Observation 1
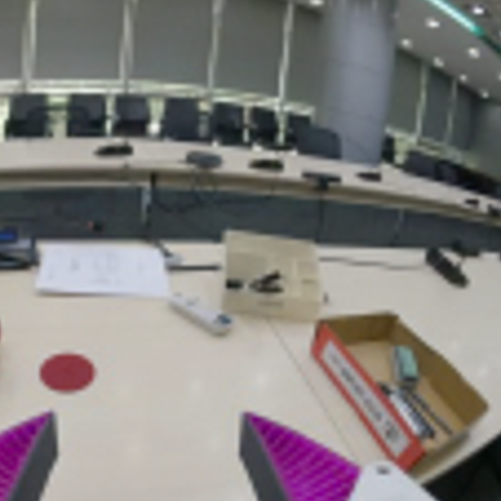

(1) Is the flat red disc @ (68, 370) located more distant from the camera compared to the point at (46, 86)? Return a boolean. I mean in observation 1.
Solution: false
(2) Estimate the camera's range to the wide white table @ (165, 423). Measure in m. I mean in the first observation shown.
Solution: Close to 0.50 m.
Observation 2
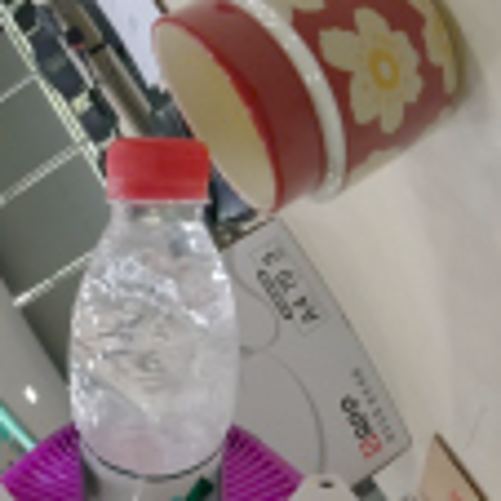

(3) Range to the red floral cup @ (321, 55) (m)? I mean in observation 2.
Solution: I'd estimate 0.09 m.
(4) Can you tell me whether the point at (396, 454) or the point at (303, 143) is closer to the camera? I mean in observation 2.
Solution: Pretty sure it's the point at (303, 143).
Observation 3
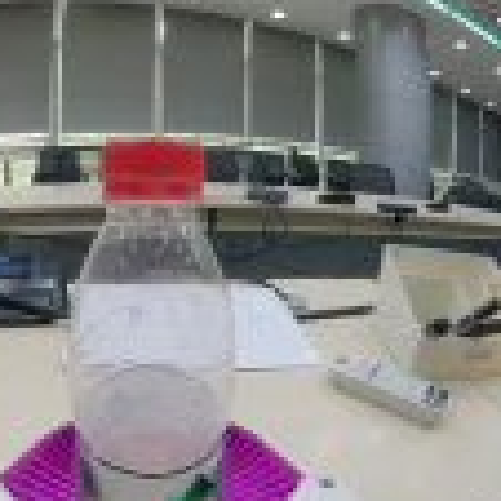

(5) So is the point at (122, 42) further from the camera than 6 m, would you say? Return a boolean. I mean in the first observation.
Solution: false
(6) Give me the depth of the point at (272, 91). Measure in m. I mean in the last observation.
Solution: 5.72 m, roughly.
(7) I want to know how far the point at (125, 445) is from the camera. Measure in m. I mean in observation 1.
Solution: Close to 0.45 m.
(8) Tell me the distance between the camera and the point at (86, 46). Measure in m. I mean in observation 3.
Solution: Somewhere near 4.30 m.
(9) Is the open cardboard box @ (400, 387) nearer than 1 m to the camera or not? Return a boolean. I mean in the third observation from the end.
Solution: true
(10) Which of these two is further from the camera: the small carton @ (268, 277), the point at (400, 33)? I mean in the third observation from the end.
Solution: The point at (400, 33).
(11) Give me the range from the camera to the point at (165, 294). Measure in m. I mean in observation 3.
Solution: Looks like 0.10 m.
